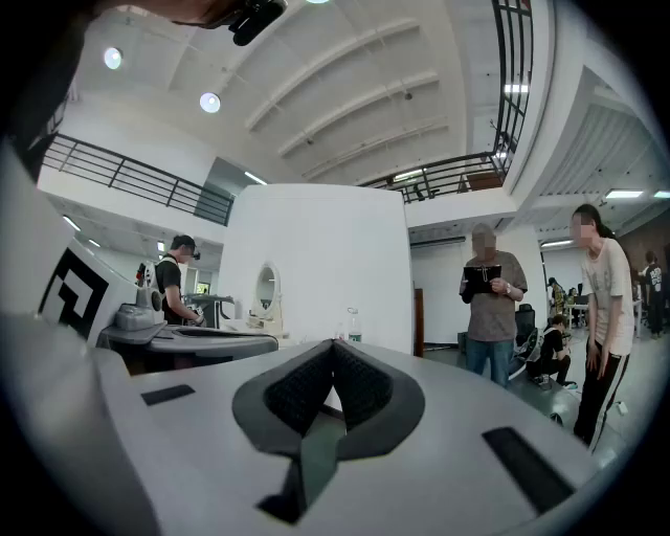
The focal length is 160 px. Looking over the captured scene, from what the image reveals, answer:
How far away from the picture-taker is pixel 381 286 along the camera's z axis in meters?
1.133

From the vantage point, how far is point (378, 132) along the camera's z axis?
3.521m

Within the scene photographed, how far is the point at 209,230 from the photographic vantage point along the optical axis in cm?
281.5

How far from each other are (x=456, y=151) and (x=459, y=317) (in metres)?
4.421

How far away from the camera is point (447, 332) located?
2.578 meters

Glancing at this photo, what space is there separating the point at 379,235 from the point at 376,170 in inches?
188.13

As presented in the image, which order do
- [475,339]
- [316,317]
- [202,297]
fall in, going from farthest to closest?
[202,297] → [316,317] → [475,339]

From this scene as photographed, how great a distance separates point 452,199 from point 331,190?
6.298ft

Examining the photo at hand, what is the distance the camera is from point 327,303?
1365 millimetres

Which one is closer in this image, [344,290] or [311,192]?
[344,290]

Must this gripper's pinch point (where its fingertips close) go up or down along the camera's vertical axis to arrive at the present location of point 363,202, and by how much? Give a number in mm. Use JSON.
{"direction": "up", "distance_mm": 614}

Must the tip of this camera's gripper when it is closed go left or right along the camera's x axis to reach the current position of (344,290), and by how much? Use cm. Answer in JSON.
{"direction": "right", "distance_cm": 7.6}

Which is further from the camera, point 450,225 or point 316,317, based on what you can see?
point 450,225

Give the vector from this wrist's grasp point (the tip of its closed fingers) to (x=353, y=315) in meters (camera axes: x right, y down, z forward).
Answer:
(0.115, 0.266, 0.882)

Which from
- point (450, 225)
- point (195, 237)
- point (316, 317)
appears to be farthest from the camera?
point (195, 237)

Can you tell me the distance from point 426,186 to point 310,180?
429.2cm

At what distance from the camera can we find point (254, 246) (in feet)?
7.275

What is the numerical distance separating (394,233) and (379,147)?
432.9 cm

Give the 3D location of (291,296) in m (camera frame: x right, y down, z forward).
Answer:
(-0.475, 0.324, 1.616)

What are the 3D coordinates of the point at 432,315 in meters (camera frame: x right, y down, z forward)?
(1.922, 0.991, 2.802)

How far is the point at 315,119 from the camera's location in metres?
3.237

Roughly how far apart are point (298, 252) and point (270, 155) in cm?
441.3

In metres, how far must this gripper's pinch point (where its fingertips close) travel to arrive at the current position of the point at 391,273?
1.081

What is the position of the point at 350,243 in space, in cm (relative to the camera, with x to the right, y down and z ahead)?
(11.6, -19.4, 133.7)

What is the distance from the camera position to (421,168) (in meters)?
2.434

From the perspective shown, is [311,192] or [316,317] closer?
[316,317]

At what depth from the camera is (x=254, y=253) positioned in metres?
2.170
